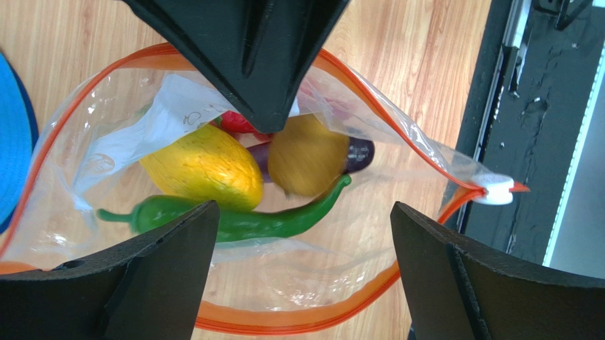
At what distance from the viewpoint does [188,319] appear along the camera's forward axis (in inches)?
4.45

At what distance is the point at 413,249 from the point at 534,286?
0.062 m

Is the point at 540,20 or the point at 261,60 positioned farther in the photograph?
the point at 540,20

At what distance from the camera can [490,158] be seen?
38.3cm

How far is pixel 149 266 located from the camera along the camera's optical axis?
0.276 ft

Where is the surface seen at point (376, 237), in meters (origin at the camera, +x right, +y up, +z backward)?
(0.087, -0.080, -0.380)

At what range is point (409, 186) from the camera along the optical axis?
0.377m

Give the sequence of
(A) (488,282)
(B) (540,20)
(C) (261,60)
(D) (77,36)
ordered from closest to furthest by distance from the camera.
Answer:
(A) (488,282)
(C) (261,60)
(D) (77,36)
(B) (540,20)

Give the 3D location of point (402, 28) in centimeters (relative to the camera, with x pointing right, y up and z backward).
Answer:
(11.2, 17.0, -35.7)

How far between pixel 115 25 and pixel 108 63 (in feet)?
0.133

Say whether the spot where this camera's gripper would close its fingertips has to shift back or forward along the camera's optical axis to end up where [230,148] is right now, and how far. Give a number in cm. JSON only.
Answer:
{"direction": "forward", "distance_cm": 7.1}

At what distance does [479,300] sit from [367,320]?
353 millimetres

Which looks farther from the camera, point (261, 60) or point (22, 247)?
point (22, 247)

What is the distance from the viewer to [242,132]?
0.866ft

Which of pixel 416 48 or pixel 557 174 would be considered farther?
pixel 557 174

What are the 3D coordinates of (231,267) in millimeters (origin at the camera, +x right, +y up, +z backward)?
(-89, -113, -365)

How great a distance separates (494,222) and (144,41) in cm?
46.9

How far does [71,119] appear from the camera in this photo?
1.083ft

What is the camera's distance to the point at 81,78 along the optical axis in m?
0.328

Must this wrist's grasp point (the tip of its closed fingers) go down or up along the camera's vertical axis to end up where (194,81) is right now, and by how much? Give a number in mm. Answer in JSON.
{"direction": "up", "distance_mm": 62}

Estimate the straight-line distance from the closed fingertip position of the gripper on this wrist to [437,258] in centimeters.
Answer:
6.7

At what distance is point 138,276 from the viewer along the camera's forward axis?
0.079 m

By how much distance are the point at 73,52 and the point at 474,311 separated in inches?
16.39

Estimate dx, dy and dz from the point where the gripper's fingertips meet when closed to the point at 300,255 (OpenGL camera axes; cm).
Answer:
(-0.7, -8.1, -22.3)

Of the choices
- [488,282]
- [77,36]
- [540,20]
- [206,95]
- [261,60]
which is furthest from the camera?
[540,20]

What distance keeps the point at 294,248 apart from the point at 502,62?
1.126 ft

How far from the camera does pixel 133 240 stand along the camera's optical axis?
9.7 centimetres
